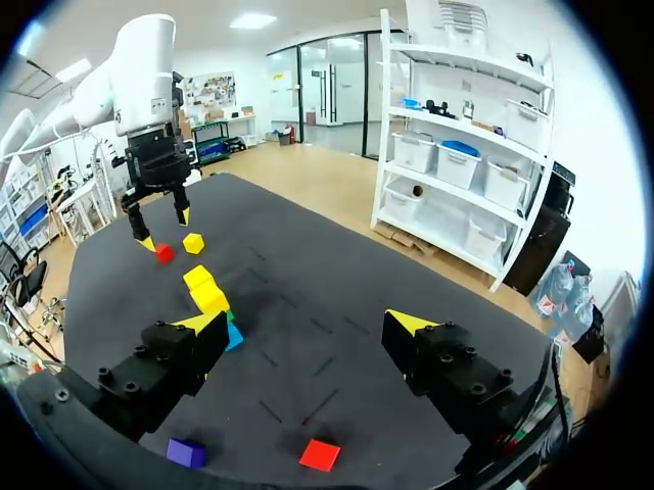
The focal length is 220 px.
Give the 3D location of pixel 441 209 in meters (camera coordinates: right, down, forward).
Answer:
(1.126, -0.243, 1.635)

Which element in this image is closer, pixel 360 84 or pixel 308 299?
pixel 308 299

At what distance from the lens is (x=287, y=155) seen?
351.1 cm

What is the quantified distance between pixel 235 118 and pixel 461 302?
4.40 m

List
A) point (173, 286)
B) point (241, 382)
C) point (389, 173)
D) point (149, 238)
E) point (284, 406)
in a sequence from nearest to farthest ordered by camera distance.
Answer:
point (284, 406)
point (241, 382)
point (149, 238)
point (173, 286)
point (389, 173)

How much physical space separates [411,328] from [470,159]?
4.395ft

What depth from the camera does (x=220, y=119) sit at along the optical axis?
3.33 m

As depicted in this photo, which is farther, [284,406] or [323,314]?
[323,314]

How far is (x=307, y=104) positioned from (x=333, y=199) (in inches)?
106.29

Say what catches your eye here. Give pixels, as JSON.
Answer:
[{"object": "purple cube", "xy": [187, 452]}, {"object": "red cube", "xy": [320, 454]}]

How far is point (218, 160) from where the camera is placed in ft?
11.42

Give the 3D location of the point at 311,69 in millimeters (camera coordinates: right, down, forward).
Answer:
(-30, -3140, 3145)

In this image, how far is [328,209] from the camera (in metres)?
2.04

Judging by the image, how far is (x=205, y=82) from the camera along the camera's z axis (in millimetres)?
2769

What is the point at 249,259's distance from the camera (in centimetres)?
38.7

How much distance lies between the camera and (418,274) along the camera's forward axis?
35.0 cm

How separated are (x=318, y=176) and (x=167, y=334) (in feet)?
9.14

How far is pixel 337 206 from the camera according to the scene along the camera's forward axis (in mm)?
2076
